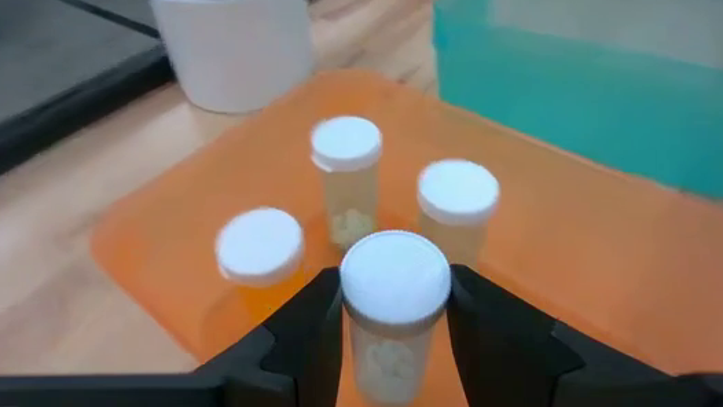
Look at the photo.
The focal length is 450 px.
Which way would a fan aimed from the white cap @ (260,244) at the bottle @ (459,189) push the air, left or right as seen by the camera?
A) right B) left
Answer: A
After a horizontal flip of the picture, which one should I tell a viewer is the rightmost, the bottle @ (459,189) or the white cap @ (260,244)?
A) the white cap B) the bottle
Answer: A
